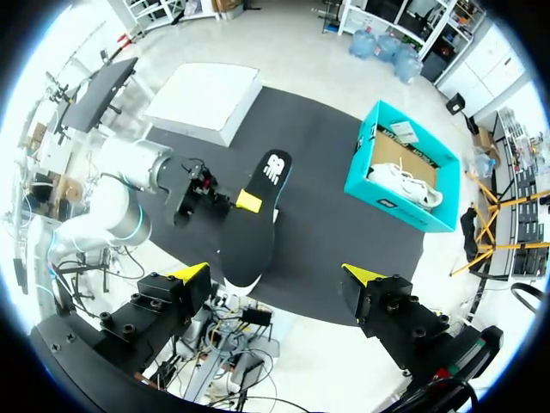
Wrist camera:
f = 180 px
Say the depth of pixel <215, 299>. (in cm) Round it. 105 centimeters
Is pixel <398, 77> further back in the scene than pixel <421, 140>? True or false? True
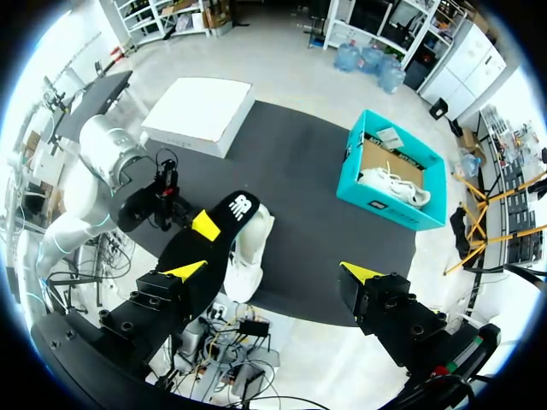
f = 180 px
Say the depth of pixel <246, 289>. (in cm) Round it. 45 centimeters
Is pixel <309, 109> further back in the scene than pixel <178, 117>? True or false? True
